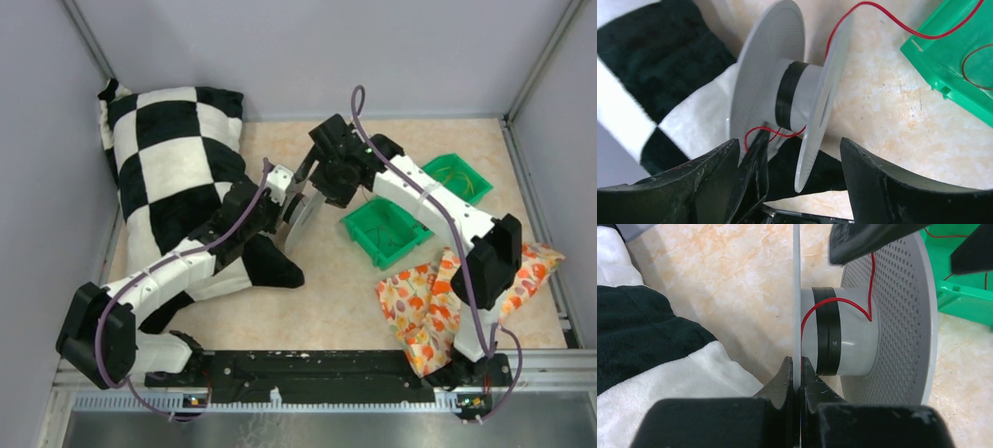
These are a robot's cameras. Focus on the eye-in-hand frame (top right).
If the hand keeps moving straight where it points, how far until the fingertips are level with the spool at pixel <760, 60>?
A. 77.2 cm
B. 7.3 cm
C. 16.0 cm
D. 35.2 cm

B. 7.3 cm

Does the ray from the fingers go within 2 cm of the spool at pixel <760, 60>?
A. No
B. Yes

A. No

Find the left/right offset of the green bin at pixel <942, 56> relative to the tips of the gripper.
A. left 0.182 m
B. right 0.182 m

B. right 0.182 m

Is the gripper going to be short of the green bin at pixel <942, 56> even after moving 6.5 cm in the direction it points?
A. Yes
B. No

A. Yes

